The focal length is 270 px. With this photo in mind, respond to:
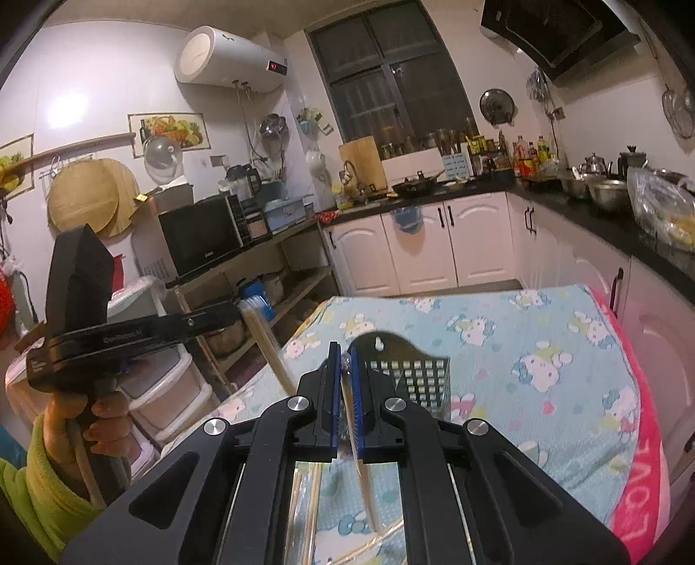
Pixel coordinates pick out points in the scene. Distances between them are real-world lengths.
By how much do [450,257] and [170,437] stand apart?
1.776 meters

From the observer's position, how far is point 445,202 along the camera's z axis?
4.857 feet

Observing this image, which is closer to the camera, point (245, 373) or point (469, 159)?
point (245, 373)

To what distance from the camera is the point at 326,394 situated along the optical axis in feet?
0.277

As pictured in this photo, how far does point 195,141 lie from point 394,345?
1.695 meters

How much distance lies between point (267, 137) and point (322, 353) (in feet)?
6.163

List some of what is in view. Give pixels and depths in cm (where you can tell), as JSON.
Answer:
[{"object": "perforated metal utensil holder", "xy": [408, 370], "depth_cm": 32.3}, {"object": "single chopstick", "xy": [365, 486]}]

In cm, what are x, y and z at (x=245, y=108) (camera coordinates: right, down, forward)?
(-77.1, -137.0, 162.1)

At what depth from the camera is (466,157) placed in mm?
1744

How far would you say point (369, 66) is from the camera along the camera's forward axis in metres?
1.777

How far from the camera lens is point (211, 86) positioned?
4.341 feet

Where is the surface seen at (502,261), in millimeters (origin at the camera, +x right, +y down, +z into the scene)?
(1003, -155, 1489)

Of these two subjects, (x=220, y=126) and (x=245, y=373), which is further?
(x=220, y=126)

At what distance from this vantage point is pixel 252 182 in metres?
1.290

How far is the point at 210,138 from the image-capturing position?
4.570 ft

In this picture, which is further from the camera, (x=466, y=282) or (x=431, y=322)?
(x=466, y=282)

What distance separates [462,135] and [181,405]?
2431 millimetres

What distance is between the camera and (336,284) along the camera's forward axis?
1.923 meters
